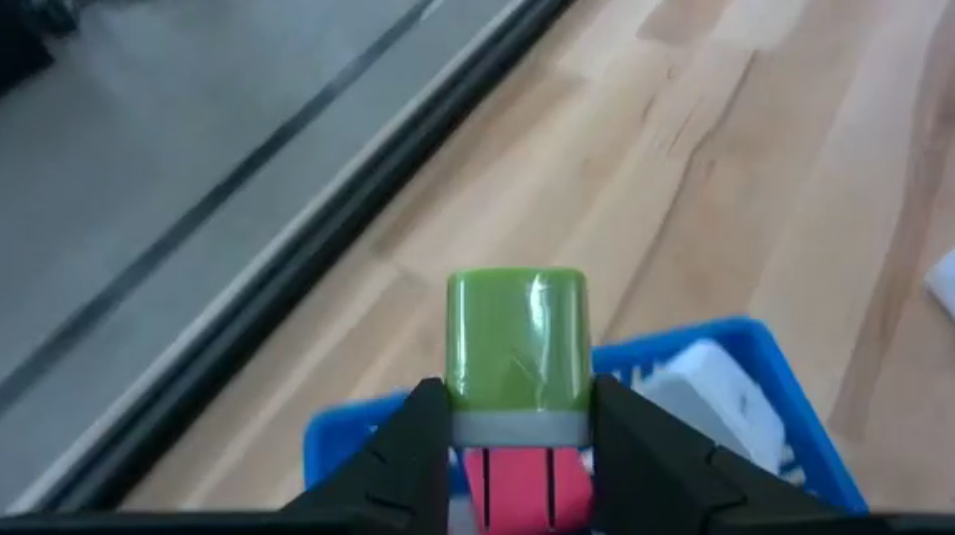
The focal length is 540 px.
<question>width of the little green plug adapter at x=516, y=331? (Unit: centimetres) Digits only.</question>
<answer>2.6</answer>
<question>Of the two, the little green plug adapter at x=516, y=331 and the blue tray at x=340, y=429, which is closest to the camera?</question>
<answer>little green plug adapter</answer>
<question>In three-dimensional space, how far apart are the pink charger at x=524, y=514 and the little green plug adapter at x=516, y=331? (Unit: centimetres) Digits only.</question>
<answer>8.9</answer>
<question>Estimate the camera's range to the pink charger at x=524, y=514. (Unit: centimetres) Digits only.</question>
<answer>16.2</answer>
